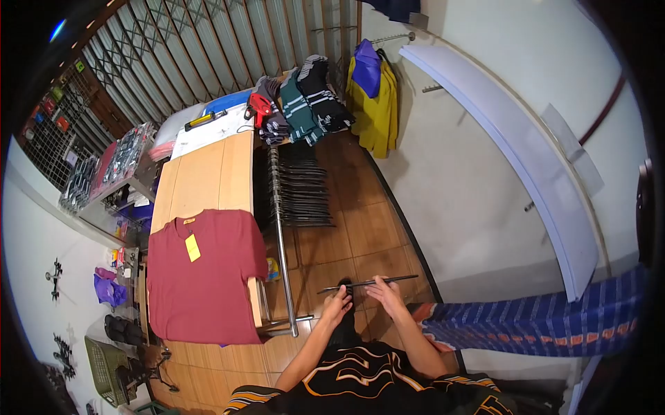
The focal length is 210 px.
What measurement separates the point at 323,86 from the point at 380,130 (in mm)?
471

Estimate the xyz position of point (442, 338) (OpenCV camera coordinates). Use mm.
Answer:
(706, 780, 1009)

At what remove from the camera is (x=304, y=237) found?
1616mm

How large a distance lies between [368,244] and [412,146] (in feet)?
2.539

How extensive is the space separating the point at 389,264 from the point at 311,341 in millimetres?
1100

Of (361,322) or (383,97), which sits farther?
(361,322)

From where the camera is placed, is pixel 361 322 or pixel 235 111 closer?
pixel 235 111

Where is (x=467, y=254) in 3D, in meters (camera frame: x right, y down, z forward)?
(0.817, 0.245, 1.036)

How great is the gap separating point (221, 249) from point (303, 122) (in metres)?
0.657

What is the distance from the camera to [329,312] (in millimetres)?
520

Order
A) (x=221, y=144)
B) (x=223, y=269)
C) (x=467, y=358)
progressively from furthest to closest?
1. (x=467, y=358)
2. (x=221, y=144)
3. (x=223, y=269)

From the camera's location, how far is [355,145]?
6.176 feet

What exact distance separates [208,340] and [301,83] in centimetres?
118.0

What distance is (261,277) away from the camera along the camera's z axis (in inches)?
22.82

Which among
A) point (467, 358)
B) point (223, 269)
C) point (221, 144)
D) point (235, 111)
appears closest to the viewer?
point (223, 269)

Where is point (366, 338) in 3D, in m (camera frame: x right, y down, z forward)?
(0.255, 0.853, 1.249)

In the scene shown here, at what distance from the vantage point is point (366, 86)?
1.055 meters

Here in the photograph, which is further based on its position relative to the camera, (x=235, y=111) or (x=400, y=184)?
(x=400, y=184)

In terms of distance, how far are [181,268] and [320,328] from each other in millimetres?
481

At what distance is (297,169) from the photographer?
0.974 m

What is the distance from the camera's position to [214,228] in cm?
61.2

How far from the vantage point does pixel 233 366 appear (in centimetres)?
120.2

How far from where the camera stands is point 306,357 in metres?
0.437
